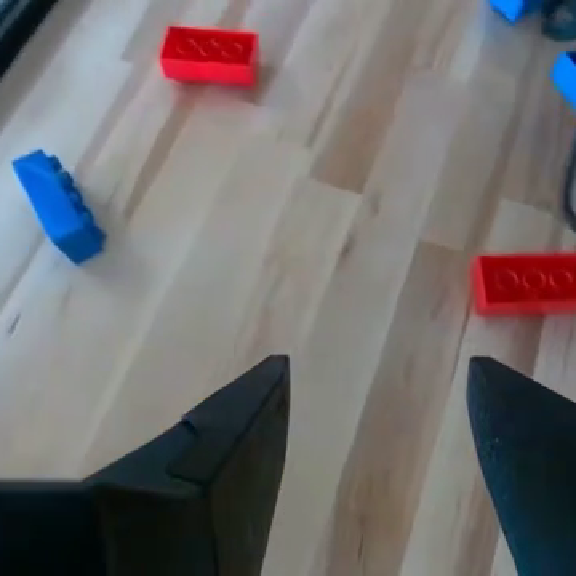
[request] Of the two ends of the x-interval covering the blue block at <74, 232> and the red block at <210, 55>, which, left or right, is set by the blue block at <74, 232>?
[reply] left
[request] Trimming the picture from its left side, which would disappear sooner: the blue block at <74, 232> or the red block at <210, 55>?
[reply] the blue block
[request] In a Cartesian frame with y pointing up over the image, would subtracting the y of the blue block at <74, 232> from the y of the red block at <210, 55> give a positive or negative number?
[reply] positive
